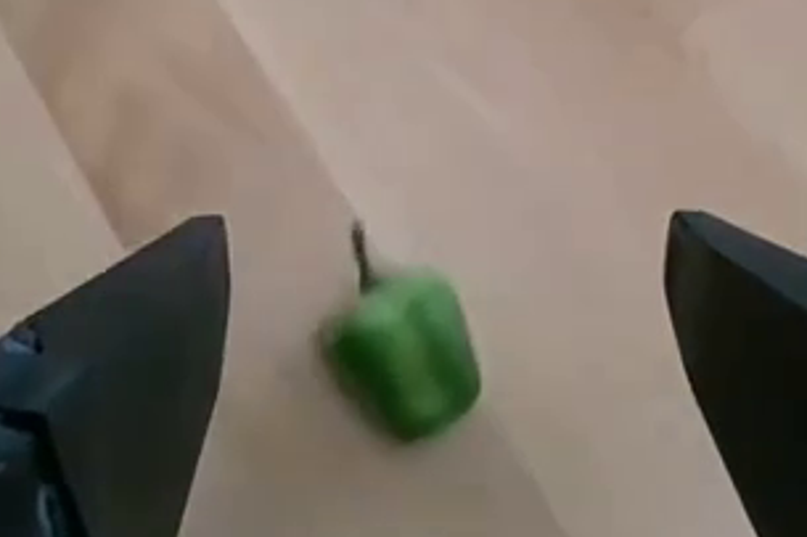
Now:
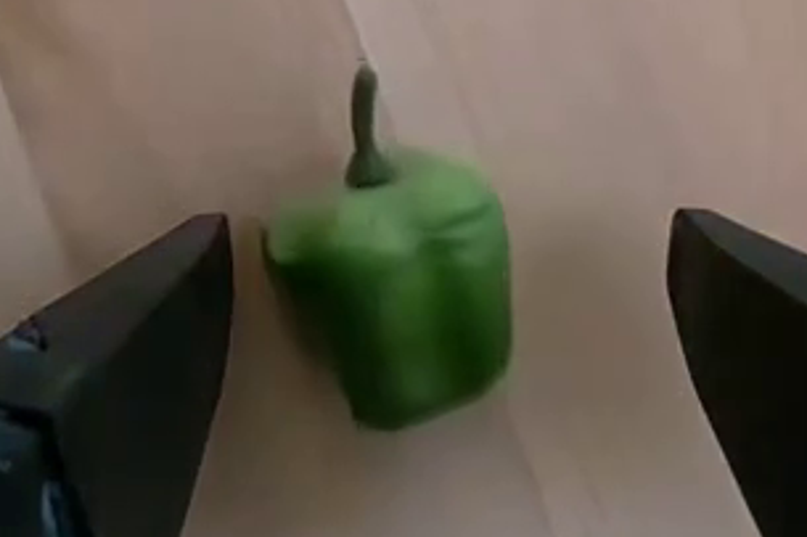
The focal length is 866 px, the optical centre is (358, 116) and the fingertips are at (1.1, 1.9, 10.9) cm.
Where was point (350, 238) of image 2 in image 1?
[364, 317]
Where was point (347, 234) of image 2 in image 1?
[362, 315]
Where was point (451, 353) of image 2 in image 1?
[440, 382]
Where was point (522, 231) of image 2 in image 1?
[482, 309]
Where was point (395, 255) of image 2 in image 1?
[392, 321]
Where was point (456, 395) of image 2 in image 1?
[450, 412]
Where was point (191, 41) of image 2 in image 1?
[254, 234]
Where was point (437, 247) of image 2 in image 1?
[416, 312]
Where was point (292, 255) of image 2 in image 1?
[334, 340]
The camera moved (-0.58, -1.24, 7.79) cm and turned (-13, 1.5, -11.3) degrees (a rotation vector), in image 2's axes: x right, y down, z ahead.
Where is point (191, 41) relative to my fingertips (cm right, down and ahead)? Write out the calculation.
In image 1: (254, 234)
Lens distortion: small
Corrected for the turn = (254, 234) rotated by (13, -1.5, 11.3) degrees = (229, 13)
Disparity in x = 229 - 191 = 38 px
Pixels from centre = 229 - 358 = -129 px
Depth = (focal length * move right - pixels from centre * move ahead) / disparity = (866 * (-0.58) - (-129) * 7.79) / 38 = (-502.28 - (-1004.91)) / 38 = 502.63 / 38 = 13.2 cm
Right of the camera = (x - centre x) * depth / focal length = (191 - 358) * 13.2 / 866 = -2.5 cm
Down from the camera = (y - centre y) * depth / focal length = (41 - 116) * 13.2 / 866 = -1.1 cm
Offset = (right, down, depth) - fingertips = (-2.5, -1.1, 13.2) - (1.1, 1.9, 10.9) = (-3.6, -3.0, 2.3) cm
Between the fingers? no
